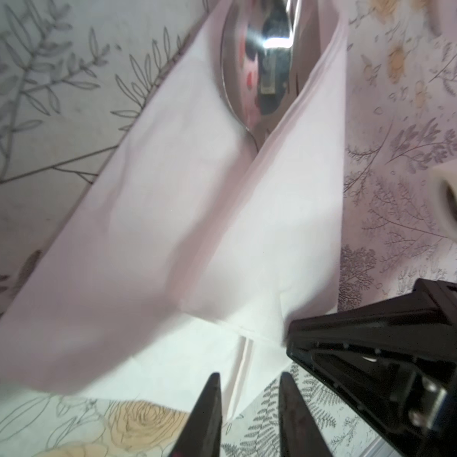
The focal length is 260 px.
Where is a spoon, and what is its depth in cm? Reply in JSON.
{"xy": [256, 58], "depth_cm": 10.7}
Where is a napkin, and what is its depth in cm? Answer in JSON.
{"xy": [137, 250], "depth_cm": 10.3}
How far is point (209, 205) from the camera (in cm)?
11.4
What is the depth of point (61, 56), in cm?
8.1
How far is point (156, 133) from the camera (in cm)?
9.9
